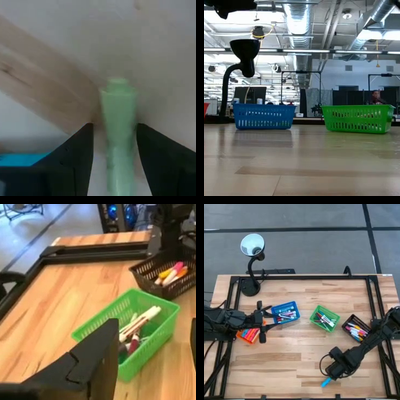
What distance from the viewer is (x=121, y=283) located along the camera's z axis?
0.621 meters

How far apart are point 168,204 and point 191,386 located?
0.393m

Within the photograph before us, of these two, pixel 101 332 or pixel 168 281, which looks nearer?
pixel 101 332

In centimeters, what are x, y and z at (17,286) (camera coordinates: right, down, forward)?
(-19.6, -3.9, 68.4)

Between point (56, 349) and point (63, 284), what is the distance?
221 millimetres

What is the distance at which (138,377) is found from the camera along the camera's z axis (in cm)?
40.4

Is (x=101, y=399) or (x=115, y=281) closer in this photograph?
(x=101, y=399)

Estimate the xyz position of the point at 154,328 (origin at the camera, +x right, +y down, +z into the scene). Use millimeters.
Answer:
(100, 46, 459)

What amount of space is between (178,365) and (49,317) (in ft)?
0.958

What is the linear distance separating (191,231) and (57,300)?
1.207ft

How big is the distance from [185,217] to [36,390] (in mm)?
637

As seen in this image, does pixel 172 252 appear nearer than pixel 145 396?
No

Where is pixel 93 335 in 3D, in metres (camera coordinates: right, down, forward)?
(-0.001, 0.011, 0.088)

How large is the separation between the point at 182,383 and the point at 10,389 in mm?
380

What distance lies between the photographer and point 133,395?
15.07 inches

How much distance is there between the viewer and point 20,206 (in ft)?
14.382

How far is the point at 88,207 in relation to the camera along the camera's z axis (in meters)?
4.038

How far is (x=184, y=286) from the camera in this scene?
52.6 cm

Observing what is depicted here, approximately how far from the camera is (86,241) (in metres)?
0.848

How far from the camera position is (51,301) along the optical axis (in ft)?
2.050

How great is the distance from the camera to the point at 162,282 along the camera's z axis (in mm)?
564

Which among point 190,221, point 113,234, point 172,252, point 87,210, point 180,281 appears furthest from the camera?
point 87,210

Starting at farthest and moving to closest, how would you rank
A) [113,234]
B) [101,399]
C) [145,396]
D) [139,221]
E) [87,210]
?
[87,210], [139,221], [113,234], [145,396], [101,399]
